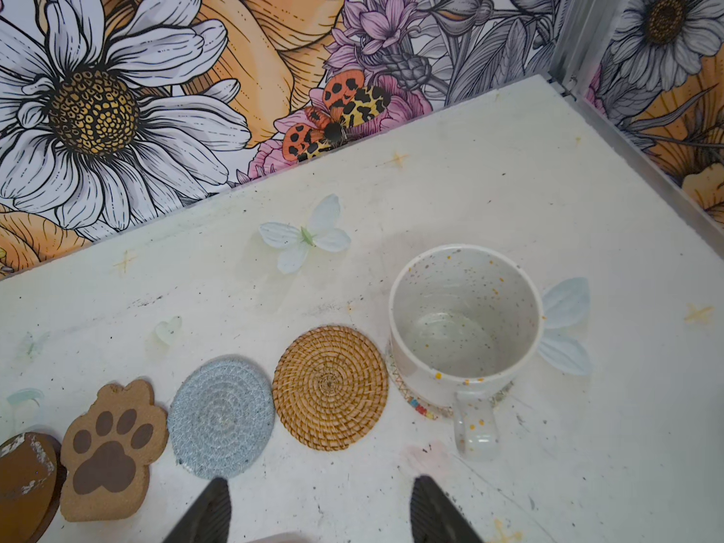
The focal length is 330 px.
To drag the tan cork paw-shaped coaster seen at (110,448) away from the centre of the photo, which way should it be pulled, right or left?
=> left
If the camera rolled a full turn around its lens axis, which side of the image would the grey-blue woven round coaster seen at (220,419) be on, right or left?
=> left
